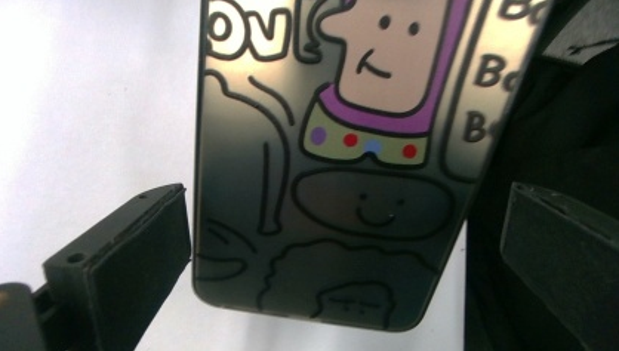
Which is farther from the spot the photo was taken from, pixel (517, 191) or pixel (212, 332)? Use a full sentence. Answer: Measured from the camera, the farther of pixel (517, 191) and pixel (212, 332) is pixel (212, 332).
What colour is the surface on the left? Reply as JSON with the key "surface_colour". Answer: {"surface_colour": "white"}
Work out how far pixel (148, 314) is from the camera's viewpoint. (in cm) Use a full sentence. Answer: Pixel (148, 314) lies at roughly 7.2 cm from the camera.
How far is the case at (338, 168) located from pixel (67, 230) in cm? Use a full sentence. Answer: A string stretched from the case at (338, 168) to pixel (67, 230) would measure 15.7 cm.
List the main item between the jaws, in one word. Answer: Case
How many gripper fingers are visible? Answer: Two gripper fingers are visible.
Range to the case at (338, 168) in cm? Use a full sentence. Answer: The depth at the case at (338, 168) is 8.8 cm.
